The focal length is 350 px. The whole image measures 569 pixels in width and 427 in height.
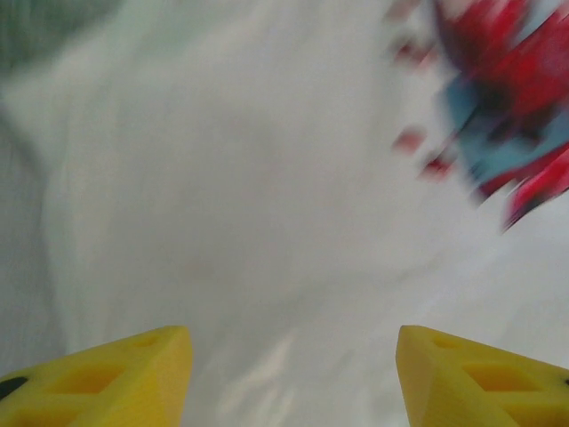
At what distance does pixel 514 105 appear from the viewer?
21.7 centimetres

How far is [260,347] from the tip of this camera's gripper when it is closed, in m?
0.072

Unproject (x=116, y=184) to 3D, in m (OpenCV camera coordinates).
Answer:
(-0.076, -0.013, 0.153)

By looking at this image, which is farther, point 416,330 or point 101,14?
point 101,14

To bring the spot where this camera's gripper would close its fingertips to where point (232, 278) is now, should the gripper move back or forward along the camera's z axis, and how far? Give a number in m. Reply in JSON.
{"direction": "forward", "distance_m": 0.067}

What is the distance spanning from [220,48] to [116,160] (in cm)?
7.5

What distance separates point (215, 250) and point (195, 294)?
0.021 meters

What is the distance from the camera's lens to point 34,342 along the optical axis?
137 millimetres

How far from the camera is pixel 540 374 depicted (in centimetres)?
6.5

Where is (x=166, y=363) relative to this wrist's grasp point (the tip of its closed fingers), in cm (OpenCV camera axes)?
(-2.9, -0.1, -1.5)

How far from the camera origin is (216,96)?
170 mm

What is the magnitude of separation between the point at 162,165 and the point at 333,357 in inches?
4.76

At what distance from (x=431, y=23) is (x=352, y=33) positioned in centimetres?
5.6

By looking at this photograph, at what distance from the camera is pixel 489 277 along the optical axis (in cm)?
19.6

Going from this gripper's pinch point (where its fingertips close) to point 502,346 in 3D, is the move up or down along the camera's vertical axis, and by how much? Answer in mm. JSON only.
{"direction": "down", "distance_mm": 39}

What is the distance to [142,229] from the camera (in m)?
0.153

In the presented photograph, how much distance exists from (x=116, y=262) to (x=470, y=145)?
7.85 inches

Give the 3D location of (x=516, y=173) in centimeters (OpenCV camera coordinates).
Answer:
(14.0, -2.5, 21.2)

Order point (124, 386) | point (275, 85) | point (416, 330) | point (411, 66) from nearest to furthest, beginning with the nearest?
point (124, 386), point (416, 330), point (275, 85), point (411, 66)

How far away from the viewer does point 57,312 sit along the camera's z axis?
5.52 inches

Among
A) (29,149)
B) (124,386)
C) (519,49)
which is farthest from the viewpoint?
(519,49)

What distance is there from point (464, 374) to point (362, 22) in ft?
0.635

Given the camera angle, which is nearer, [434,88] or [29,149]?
[29,149]

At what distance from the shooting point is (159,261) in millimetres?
153

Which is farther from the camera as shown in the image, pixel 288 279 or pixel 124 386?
pixel 288 279

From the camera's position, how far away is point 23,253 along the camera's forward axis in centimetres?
14.0

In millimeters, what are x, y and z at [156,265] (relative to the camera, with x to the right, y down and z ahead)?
(-58, 23, 152)
